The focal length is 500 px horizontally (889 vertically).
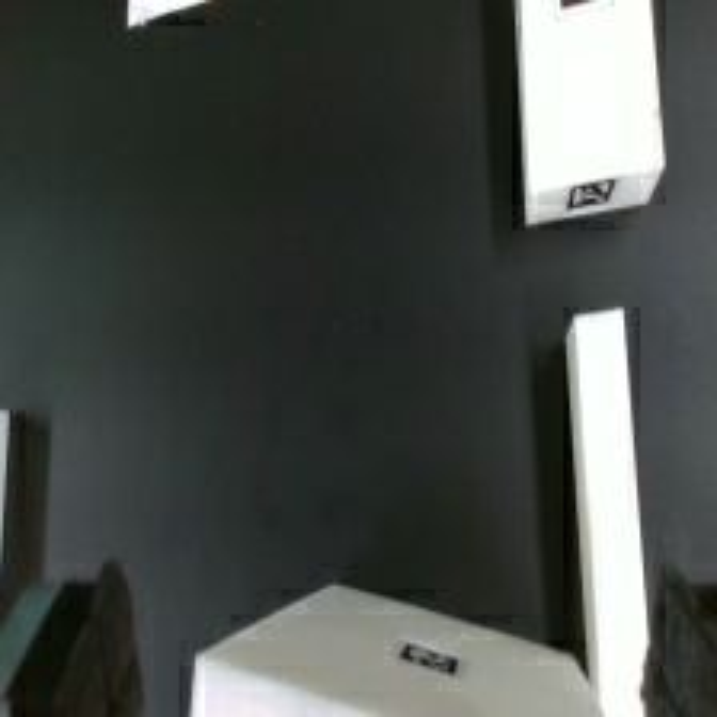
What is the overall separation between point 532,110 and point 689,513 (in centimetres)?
12.9

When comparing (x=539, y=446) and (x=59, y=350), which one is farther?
(x=59, y=350)

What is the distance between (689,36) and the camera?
257 mm

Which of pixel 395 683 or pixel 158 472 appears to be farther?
pixel 158 472

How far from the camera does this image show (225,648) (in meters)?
0.16

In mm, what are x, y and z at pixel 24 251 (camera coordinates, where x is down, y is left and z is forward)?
(-39, 232, 346)

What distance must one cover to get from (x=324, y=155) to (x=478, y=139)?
8.9 centimetres

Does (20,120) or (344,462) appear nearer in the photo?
(344,462)

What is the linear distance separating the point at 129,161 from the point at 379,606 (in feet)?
0.76

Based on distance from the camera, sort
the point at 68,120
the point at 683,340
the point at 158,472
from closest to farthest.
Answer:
the point at 683,340 < the point at 158,472 < the point at 68,120

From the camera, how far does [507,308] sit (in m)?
0.27

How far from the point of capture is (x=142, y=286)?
0.32m

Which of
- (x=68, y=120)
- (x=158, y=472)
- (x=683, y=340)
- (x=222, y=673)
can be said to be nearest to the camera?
(x=222, y=673)

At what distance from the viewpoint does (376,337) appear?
0.923 feet

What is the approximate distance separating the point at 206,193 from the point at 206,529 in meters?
0.12

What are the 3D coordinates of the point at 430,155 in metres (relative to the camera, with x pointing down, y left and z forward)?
(-0.063, -0.038, 0.284)

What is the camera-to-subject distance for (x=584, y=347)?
0.23m

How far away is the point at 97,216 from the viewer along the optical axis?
334 mm

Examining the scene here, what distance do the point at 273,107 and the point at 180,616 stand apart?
179mm

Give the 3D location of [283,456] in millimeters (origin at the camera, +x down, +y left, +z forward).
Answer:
(33, 46, 287)

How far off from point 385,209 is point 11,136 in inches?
10.87

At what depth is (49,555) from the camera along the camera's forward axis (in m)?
0.32

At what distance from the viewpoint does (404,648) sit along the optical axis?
18.9 cm
